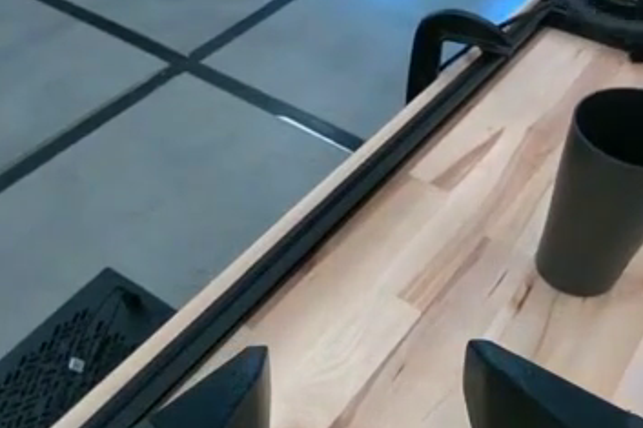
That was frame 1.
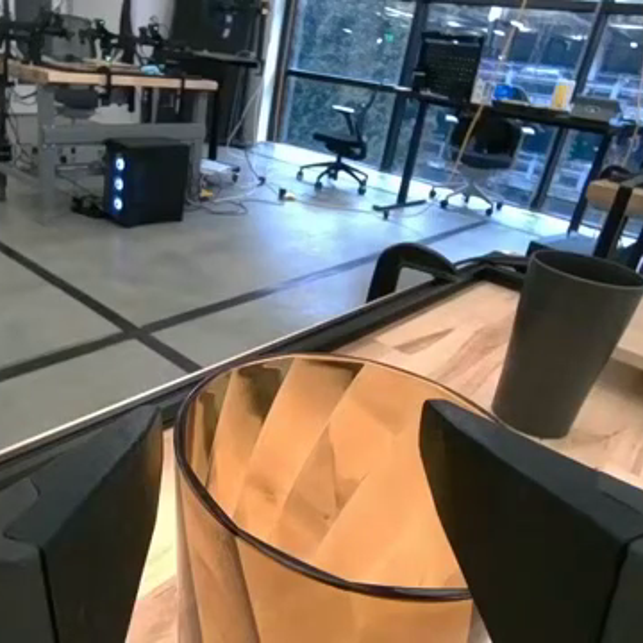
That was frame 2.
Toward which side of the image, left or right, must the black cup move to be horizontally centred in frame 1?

left

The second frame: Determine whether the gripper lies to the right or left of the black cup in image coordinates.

left

